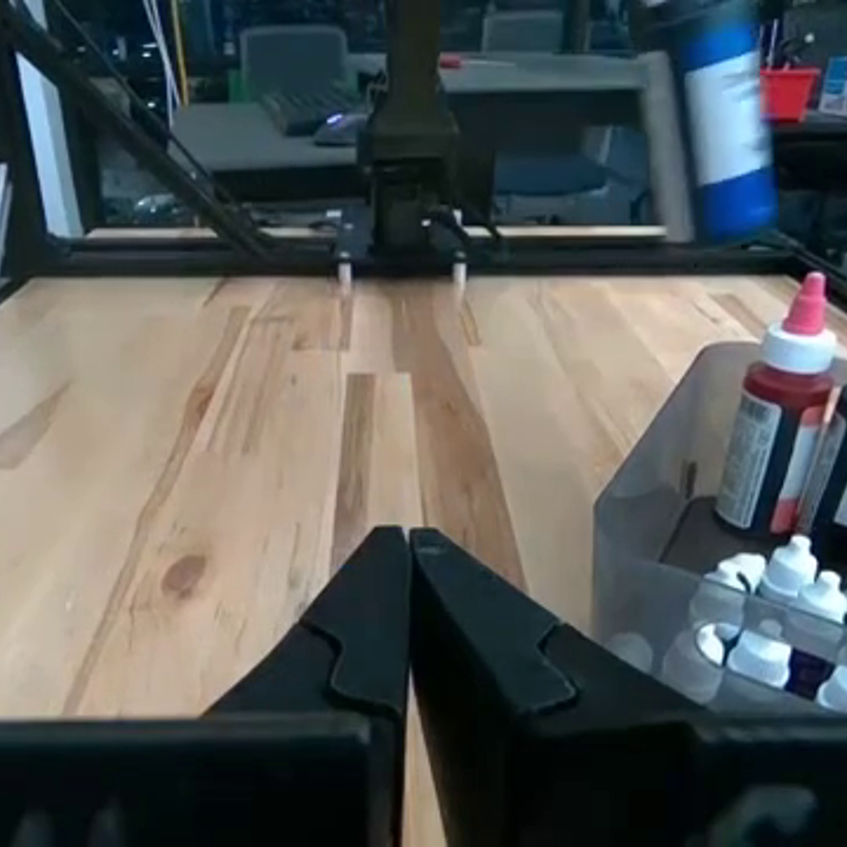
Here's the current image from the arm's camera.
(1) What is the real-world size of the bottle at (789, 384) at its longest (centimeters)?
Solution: close to 11.9cm
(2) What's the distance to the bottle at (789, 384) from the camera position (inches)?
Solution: 12.7in, roughly.
